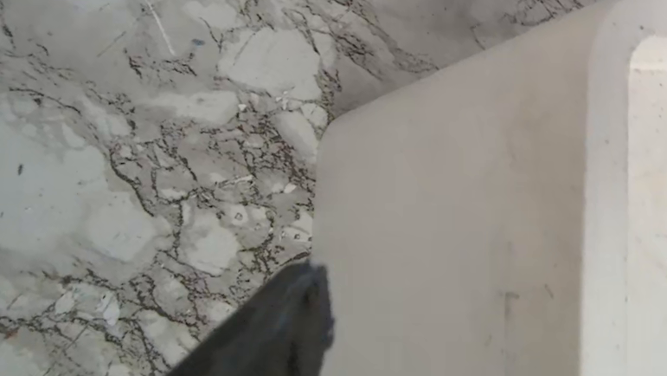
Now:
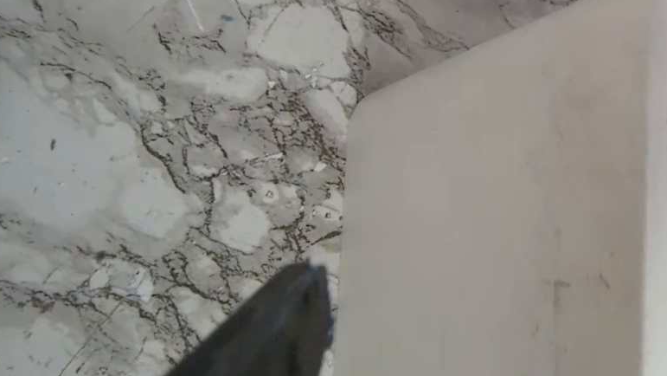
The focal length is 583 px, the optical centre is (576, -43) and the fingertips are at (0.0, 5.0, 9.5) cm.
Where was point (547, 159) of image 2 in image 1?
[500, 178]
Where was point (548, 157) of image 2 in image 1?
[502, 176]
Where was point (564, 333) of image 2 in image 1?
[514, 341]
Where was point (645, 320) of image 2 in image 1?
[583, 326]
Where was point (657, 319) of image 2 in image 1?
[594, 325]
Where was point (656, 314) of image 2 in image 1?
[593, 321]
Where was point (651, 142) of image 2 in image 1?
[590, 161]
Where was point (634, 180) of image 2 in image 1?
[574, 197]
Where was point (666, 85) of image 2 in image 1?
[605, 108]
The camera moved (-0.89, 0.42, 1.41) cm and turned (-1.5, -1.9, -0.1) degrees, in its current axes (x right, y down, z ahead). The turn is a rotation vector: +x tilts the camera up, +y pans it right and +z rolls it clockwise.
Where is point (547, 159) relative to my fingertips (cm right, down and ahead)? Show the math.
In image 1: (500, 178)
Lens distortion: small
Corrected for the turn = (500, 178) rotated by (1.5, 1.9, 0.1) degrees = (520, 160)
Disparity in x = 520 - 547 = -27 px
Pixels from centre = 520 - 576 = -56 px
Depth = (focal length * move right - pixels from centre * move ahead) / disparity = (583 * (-0.89) - (-56) * 1.41) / (-27) = (-518.87 - (-78.96)) / (-27) = -439.91 / (-27) = 16.3 cm
Right of the camera: about -0.8 cm
Down from the camera: about 5.3 cm
Offset = (right, down, depth) - fingertips = (-0.8, 5.3, 16.3) - (0.0, 5.0, 9.5) = (-0.8, 0.3, 6.8) cm
Would the fingertips close on that exact spot? no
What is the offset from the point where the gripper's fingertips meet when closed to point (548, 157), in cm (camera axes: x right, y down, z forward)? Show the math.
In image 1: (502, 176)
Lens distortion: small
Corrected for the turn = (502, 176) rotated by (1.5, 1.9, 0.1) degrees = (522, 158)
Disparity in x = 522 - 548 = -26 px
Pixels from centre = 522 - 576 = -54 px
Depth = (focal length * move right - pixels from centre * move ahead) / disparity = (583 * (-0.89) - (-54) * 1.41) / (-26) = (-518.87 - (-76.14)) / (-26) = -442.73 / (-26) = 17.0 cm
Right of the camera: about -0.8 cm
Down from the camera: about 5.4 cm
Offset = (right, down, depth) - fingertips = (-0.8, 5.4, 17.0) - (0.0, 5.0, 9.5) = (-0.8, 0.4, 7.5) cm
Would the fingertips close on that exact spot? no
